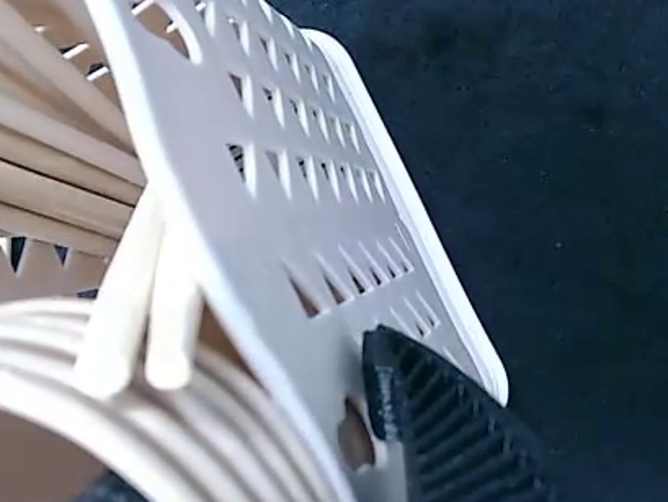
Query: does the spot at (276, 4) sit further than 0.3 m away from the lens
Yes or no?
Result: No.
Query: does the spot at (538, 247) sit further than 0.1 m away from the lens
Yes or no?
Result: Yes.
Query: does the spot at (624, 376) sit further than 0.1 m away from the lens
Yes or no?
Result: Yes.
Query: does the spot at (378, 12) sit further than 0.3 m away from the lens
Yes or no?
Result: No.
